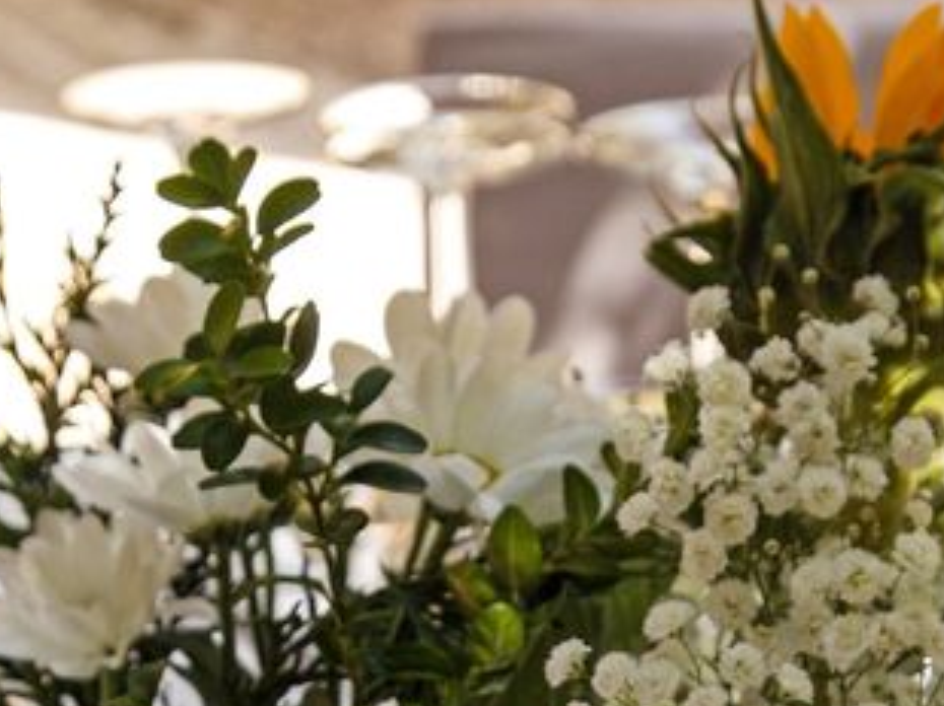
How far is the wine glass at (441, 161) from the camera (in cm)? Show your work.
Edges: (574, 103), (422, 275)
Physical size ≈ 6.4 cm
Size in the image = √((574 − 422)² + (275 − 103)²) = 230 px
Focal length ≈ 5070 px
Distance = focal length × physical size / size in the image = 5070 × 6.4 / 230 = 141.1 cm
